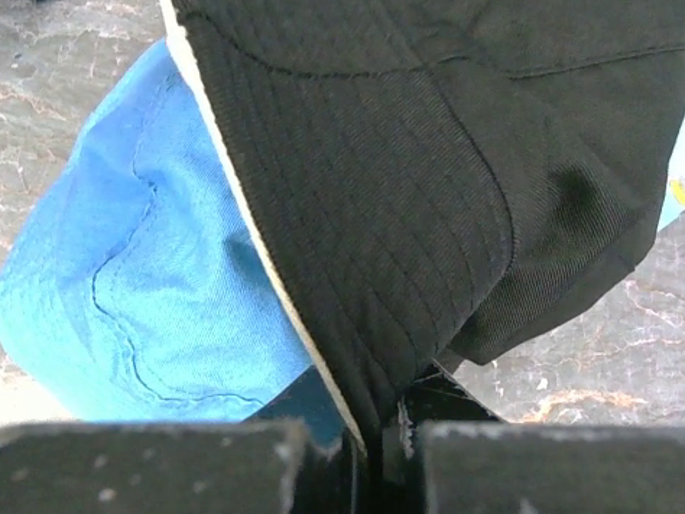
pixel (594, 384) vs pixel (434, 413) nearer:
pixel (434, 413)
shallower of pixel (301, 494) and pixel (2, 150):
pixel (301, 494)
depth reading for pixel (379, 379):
0.094 metres
